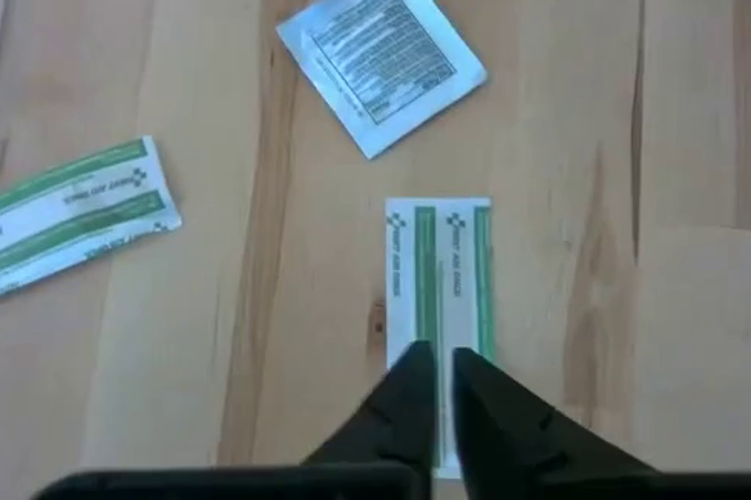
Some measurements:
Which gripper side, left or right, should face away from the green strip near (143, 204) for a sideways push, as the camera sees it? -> right
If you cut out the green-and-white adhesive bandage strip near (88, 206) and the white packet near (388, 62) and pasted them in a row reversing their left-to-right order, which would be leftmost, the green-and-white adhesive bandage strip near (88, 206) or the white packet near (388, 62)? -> the white packet
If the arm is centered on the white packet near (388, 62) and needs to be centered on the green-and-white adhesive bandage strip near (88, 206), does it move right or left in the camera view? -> left
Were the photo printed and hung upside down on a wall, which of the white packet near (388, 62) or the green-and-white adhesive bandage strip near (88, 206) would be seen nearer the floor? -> the white packet
